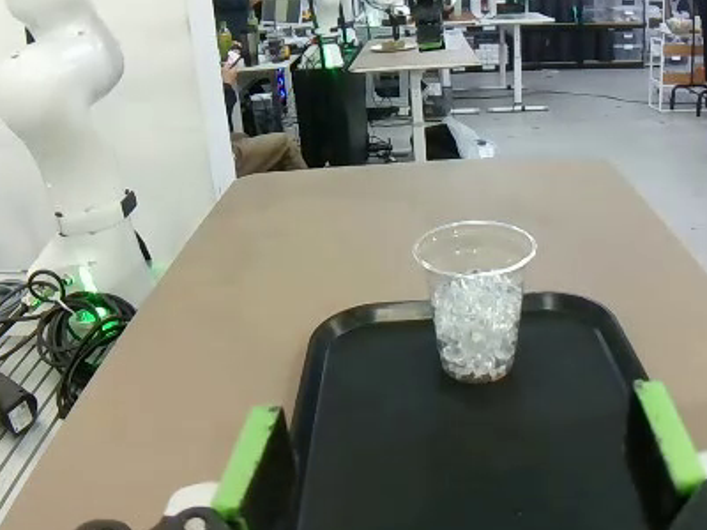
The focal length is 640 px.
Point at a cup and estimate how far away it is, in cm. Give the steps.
Location: (472, 258)
Opposite edges: (449, 374), (480, 222)
Size in pixels = sqrt((480 - 449)^2 + (374 - 222)^2) = 155 px
Actual size ≈ 11.8 cm
Depth = focal length * actual size / size in pixels = 640 * 11.8 / 155 = 48.7 cm
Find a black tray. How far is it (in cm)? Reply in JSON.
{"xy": [453, 495], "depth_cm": 36.8}
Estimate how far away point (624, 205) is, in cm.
76.4
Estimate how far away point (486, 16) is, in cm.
448.4
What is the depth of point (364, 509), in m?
0.364
